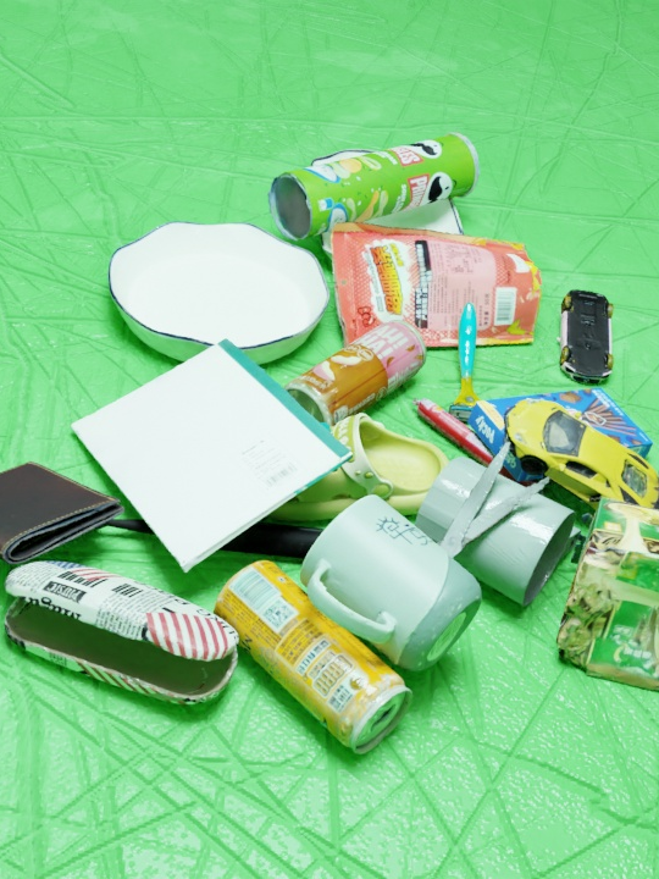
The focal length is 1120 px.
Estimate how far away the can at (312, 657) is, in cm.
77.0
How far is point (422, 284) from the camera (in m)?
1.081
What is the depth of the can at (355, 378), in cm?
100.5
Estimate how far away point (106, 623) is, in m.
0.714
